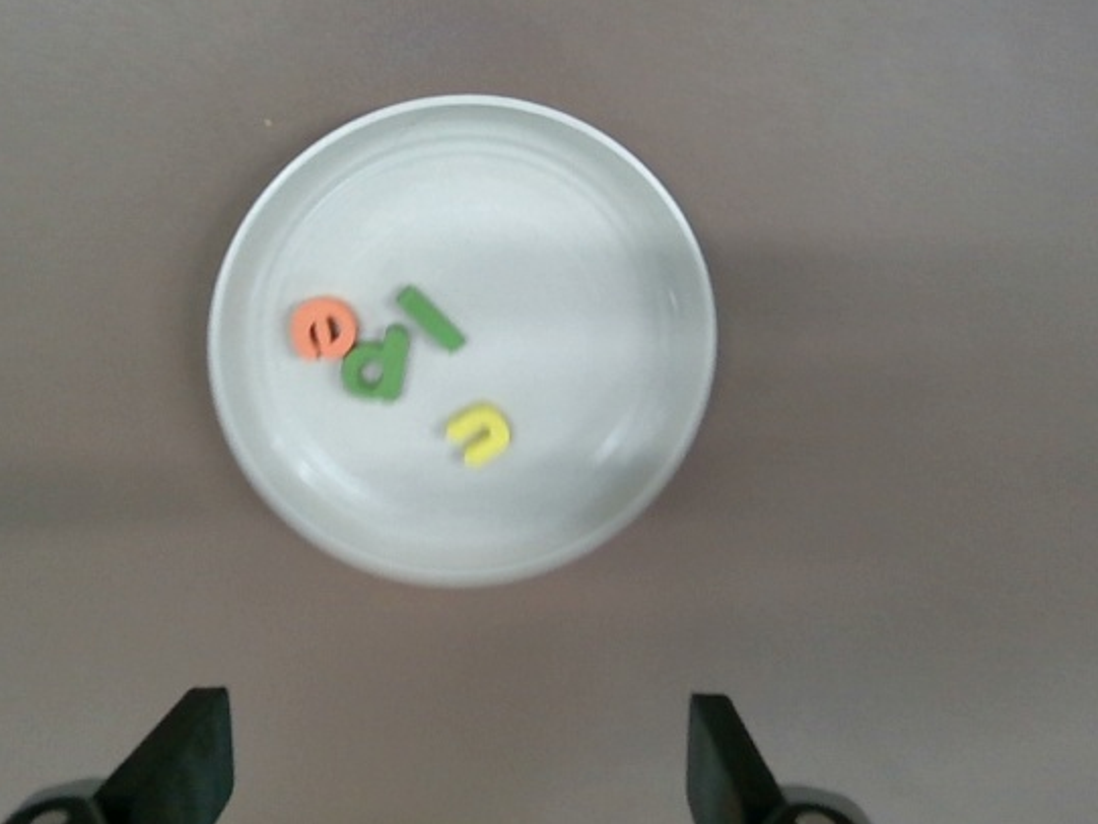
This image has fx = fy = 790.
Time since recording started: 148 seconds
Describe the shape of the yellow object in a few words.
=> Like a letter n or u
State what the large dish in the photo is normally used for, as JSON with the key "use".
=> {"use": "holding or serving food"}
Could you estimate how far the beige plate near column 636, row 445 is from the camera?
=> about 13.7 inches
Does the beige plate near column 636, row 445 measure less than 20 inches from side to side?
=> yes
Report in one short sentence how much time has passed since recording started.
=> 148 seconds have passed since recording started.
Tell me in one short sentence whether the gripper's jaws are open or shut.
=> The gripper's jaws are open.
